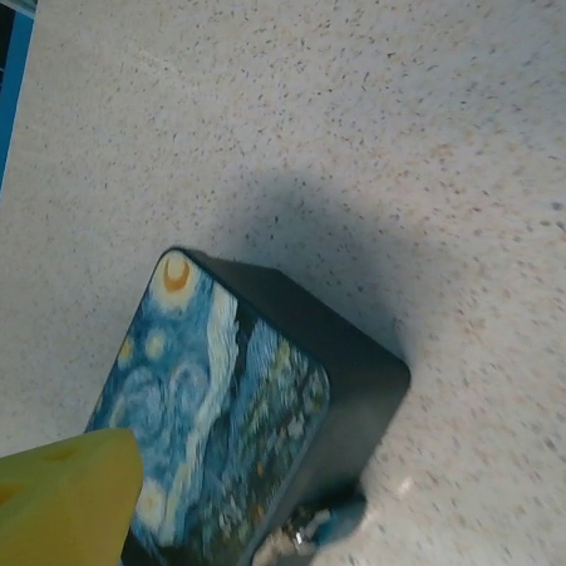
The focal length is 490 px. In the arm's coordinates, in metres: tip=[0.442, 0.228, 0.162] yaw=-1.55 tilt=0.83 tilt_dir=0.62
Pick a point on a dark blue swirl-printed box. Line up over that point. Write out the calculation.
Dark blue swirl-printed box: pixel (257, 402)
Going straight down, the gripper lands at: (541, 402)
Offset right in the picture ≈ -0.098 m
Offset up in the picture ≈ 0.002 m
Picture right, in the arm's axes = (cos(yaw), sin(yaw)) = (cos(-1.55), sin(-1.55)) = (0.021, -1.000)
Picture up, in the arm's axes = (-sin(yaw), cos(yaw)) = (1.000, 0.021)
Move = offset right × picture right + offset up × picture up = -0.098 × (0.021, -1.000) + 0.002 × (1.000, 0.021) = (0.000, 0.098) m
New position = tip + move = (0.442, 0.228) + (0.000, 0.098) = (0.442, 0.326) m
Distance to move = √(0.000² + 0.098²) = 0.098 m
Lined up before moving (within 0.02 m)? 0.098 ≥ 0.02, so no
